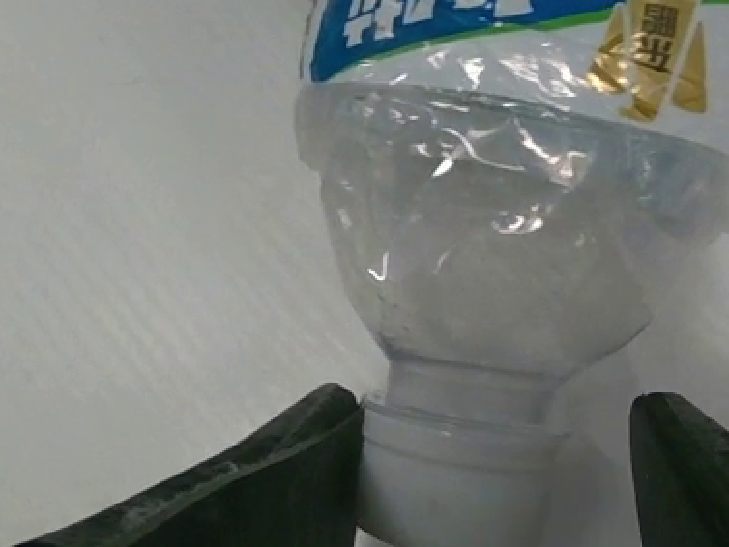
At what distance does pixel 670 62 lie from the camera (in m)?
0.096

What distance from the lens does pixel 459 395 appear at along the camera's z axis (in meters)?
0.116

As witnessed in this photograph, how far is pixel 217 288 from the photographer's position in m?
0.177

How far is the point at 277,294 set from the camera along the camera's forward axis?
6.85 inches

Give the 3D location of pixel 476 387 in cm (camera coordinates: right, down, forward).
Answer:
(1.6, 1.6, 11.5)

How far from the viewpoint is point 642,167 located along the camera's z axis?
9.9cm

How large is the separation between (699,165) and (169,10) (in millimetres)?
124

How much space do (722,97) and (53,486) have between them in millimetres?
152

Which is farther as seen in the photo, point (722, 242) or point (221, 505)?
point (722, 242)

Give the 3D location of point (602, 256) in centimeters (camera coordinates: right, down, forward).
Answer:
(3.1, -0.2, 10.5)

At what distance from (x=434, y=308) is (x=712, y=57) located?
4.8 centimetres

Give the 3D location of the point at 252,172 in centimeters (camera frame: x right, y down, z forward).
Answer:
(-2.2, -2.0, 17.7)

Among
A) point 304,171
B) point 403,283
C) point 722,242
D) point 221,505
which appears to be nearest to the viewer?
point 221,505

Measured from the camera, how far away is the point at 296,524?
10.7cm

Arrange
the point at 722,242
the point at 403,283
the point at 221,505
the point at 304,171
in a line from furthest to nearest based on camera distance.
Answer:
1. the point at 304,171
2. the point at 722,242
3. the point at 403,283
4. the point at 221,505

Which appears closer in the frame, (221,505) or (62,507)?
(221,505)

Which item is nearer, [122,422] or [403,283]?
[403,283]

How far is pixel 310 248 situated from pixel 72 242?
0.051m

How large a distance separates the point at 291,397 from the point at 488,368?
0.218 feet

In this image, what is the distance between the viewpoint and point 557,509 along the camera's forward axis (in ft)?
0.512

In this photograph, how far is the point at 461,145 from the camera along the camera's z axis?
104 mm

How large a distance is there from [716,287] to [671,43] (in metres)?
0.071

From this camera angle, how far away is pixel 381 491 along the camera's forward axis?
12.0 cm
